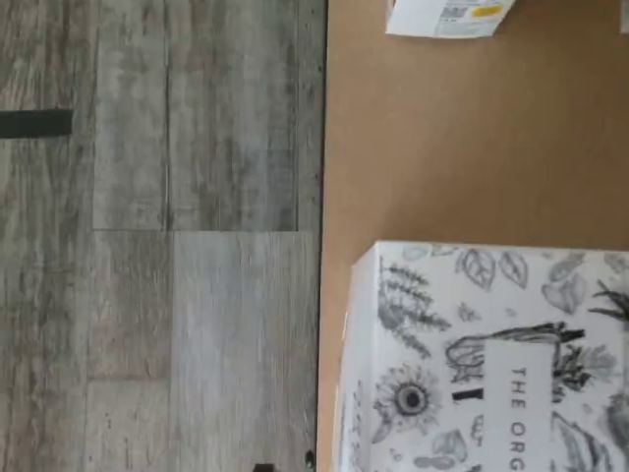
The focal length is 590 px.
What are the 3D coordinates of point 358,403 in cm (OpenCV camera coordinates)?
(0.9, 4.1, 15.5)

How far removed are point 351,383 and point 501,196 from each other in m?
0.173

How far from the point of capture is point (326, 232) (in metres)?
0.320

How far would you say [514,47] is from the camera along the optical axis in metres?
0.325

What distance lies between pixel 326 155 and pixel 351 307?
10.0 centimetres

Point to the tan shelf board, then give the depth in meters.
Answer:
(442, 147), 0.322 meters

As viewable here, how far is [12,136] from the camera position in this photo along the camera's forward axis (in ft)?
1.302

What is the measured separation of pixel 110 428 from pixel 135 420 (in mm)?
16

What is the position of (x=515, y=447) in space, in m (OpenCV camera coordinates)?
(0.041, 0.043, 0.128)

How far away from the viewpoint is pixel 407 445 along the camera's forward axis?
131 millimetres

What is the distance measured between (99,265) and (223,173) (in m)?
0.101

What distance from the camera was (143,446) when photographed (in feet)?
1.254

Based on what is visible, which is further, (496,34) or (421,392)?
(496,34)

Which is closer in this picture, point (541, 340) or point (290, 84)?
point (541, 340)

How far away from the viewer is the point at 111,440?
383mm

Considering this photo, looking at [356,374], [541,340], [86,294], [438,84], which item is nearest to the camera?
[541,340]

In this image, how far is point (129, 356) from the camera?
1.268 feet

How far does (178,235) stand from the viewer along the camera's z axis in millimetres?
392
